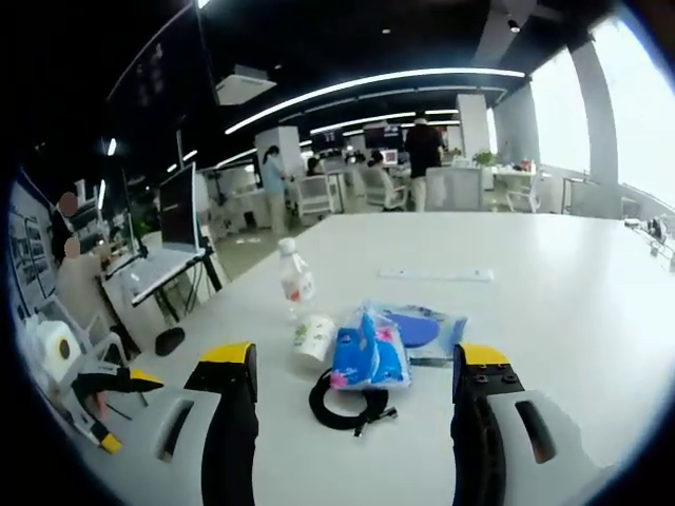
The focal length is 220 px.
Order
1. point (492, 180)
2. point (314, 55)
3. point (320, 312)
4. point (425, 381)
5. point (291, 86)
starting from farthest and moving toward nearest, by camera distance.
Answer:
1. point (492, 180)
2. point (291, 86)
3. point (314, 55)
4. point (320, 312)
5. point (425, 381)

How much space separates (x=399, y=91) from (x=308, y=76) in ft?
7.738

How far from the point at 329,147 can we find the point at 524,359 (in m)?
3.772

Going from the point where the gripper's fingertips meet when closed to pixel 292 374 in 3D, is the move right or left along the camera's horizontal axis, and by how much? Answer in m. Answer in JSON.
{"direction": "left", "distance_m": 0.107}

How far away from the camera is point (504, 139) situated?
4182 millimetres

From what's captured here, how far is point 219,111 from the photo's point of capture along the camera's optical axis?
3248 millimetres

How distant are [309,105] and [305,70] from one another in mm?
2205

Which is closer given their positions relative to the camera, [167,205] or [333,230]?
[167,205]

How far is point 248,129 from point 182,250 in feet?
17.957

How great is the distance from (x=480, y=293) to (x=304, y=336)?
374 mm

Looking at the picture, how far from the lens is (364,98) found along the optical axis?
467.5 cm

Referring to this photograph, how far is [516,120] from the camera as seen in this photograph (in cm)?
336.4

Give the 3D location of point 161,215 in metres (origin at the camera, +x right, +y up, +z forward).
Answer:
(-0.714, 0.114, 0.611)

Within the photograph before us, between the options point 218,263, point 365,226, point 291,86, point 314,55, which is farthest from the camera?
point 291,86

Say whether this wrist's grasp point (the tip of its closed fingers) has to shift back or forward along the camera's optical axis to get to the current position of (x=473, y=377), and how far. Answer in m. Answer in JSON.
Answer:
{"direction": "back", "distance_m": 0.058}

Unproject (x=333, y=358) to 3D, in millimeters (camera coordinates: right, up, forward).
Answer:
(-26, -174, 311)

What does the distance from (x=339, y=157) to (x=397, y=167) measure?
978mm

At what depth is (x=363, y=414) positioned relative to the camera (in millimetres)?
223

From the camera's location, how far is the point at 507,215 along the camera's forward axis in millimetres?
853

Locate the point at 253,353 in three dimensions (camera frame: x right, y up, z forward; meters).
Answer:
(-0.050, -0.056, 0.097)

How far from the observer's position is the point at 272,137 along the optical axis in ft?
15.477

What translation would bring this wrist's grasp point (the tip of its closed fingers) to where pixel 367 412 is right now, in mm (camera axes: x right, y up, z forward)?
(10, -158, 98)

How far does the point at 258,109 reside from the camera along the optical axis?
3.896 metres

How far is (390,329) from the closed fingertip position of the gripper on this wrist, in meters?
0.254

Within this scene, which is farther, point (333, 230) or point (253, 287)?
point (333, 230)

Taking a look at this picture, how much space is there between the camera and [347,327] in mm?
375

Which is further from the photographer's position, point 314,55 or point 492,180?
point 492,180
